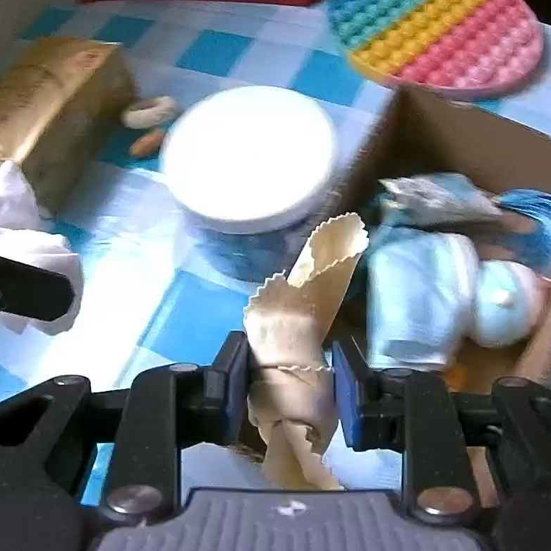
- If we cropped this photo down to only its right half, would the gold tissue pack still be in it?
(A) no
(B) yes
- A
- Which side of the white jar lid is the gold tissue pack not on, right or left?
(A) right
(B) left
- A
